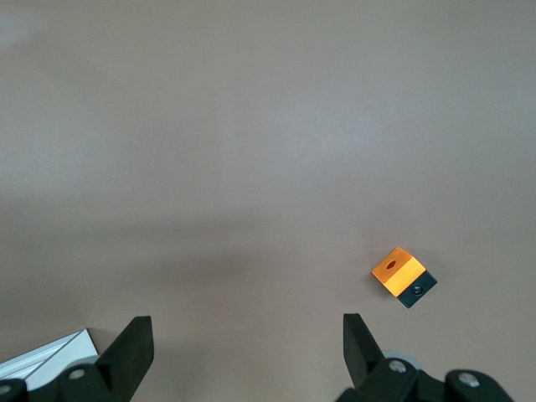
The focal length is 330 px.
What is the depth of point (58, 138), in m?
0.62
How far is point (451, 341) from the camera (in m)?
0.64
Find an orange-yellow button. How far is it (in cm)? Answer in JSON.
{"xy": [400, 268], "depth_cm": 55.5}
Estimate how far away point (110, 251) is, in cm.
64.0
